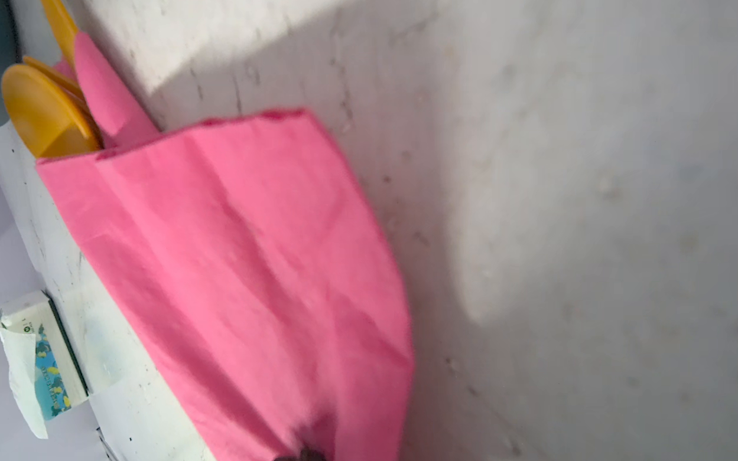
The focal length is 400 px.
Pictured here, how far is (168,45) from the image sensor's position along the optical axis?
89 millimetres

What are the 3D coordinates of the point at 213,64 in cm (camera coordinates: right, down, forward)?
(-3.3, -3.3, 8.1)

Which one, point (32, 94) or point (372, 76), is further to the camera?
point (32, 94)

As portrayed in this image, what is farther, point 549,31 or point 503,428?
point 503,428

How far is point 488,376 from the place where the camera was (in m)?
0.065

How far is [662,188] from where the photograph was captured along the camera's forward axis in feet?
0.149

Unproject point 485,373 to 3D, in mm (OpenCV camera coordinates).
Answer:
(17, 21, 65)

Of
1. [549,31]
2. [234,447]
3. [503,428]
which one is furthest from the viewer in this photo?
[234,447]

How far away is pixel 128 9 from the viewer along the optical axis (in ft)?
0.317

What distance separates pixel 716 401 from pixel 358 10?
59 millimetres

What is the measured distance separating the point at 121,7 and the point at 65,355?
52.2cm

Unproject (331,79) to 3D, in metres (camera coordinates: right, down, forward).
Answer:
(-0.006, -0.022, 0.063)

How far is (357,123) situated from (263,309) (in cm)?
4.2

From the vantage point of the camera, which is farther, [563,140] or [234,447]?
[234,447]

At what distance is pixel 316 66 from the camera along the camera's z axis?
65 mm

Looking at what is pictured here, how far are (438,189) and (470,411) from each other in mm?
36

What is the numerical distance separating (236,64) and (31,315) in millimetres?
534

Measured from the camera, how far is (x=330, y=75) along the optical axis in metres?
0.063

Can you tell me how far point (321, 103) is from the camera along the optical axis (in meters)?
0.066

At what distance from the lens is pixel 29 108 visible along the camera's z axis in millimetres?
116

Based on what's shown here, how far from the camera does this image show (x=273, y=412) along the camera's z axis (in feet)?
0.304

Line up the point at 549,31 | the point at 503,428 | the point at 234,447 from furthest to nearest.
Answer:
1. the point at 234,447
2. the point at 503,428
3. the point at 549,31

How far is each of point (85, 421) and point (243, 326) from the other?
0.696 metres
